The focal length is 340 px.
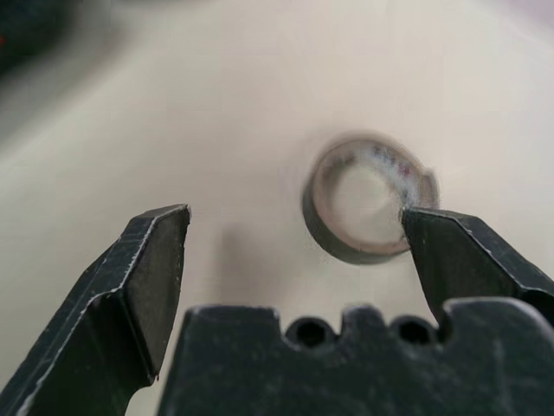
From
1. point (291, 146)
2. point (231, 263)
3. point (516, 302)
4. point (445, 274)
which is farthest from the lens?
point (291, 146)

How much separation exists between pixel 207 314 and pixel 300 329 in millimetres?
16

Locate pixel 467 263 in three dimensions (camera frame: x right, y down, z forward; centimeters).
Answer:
(4.2, 1.2, 7.3)

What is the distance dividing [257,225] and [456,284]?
0.071 m

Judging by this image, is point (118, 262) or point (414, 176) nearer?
point (118, 262)

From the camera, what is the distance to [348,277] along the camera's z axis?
0.424ft

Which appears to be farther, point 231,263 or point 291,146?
point 291,146

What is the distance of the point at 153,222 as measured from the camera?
0.075m

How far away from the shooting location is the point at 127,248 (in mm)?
67

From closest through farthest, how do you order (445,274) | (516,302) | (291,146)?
(516,302) < (445,274) < (291,146)

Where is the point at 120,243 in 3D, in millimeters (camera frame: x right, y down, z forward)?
(-31, 8, 68)

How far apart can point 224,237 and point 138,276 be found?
6.2 centimetres

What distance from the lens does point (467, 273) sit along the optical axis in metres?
0.073

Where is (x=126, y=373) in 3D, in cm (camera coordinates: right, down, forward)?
(-2.7, 3.1, 6.3)

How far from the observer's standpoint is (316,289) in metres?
0.125

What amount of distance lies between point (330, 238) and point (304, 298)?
0.077 ft

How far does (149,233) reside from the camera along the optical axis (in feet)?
0.234

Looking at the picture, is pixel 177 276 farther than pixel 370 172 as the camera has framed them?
No

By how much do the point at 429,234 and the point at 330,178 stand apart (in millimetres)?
52

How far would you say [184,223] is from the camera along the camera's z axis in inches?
3.89

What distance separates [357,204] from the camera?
133 millimetres

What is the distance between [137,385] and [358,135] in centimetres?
12.8

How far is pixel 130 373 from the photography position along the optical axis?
6.4 cm
